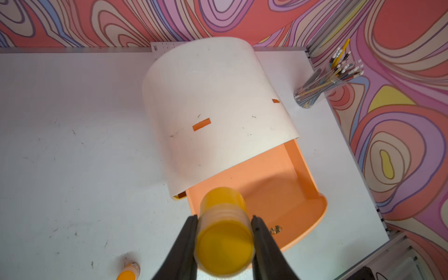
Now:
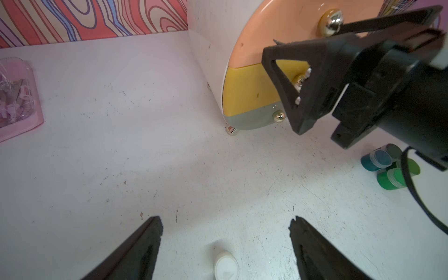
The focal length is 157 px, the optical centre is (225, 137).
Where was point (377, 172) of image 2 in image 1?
hidden
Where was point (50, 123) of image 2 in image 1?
out of view
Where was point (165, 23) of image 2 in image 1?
[125, 39]
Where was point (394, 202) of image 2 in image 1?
hidden
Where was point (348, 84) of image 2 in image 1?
moved
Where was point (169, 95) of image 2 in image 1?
[124, 137]
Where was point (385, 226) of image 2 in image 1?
hidden
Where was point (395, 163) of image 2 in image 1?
hidden
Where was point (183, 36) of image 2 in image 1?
[145, 60]
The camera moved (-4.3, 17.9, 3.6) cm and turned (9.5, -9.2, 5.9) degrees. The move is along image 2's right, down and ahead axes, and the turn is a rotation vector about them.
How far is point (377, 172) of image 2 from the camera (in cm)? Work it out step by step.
Same point in image 1: hidden, so can't triangulate
Depth by eye: about 32.2 cm
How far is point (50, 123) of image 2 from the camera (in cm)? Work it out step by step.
Same point in image 1: out of view, so can't triangulate
Depth by eye: about 31.4 cm
